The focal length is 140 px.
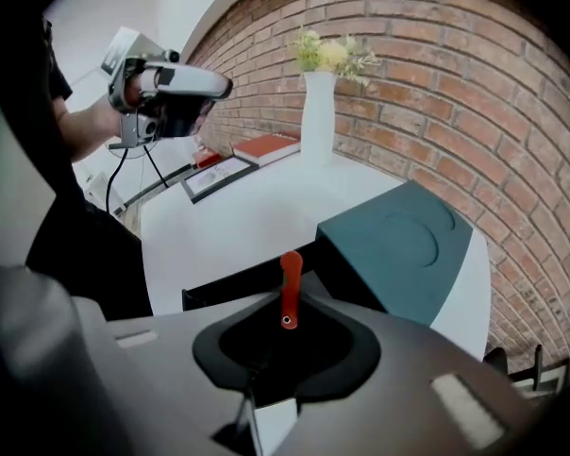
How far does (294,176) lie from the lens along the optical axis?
1.163ft

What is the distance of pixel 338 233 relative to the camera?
0.148 meters

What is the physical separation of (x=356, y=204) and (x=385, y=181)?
158mm

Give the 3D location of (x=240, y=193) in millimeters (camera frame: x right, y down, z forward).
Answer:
(-106, -82, 322)

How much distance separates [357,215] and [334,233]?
0.141 ft

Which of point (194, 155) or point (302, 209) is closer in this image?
point (302, 209)

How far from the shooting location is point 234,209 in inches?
11.34

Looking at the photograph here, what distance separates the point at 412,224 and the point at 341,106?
0.405m

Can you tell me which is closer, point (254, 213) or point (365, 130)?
point (254, 213)

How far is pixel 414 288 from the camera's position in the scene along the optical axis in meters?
0.100

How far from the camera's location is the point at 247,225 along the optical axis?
258mm

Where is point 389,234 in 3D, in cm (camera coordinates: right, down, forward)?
(12.0, 0.8, 14.1)

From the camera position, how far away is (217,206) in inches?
11.77

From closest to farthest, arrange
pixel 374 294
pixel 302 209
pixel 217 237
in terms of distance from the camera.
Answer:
pixel 374 294 → pixel 217 237 → pixel 302 209

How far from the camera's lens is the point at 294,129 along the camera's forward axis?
51.2 centimetres

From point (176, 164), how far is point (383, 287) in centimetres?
296.2

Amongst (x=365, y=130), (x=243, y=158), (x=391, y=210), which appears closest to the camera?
(x=391, y=210)

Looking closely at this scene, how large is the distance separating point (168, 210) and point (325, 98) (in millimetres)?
472

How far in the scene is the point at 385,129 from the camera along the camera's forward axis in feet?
0.929

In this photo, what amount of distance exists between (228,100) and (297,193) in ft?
3.033

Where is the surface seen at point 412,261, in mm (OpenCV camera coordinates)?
(135, 36, 118)

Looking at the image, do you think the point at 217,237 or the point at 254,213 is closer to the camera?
the point at 217,237

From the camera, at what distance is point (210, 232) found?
0.252 meters
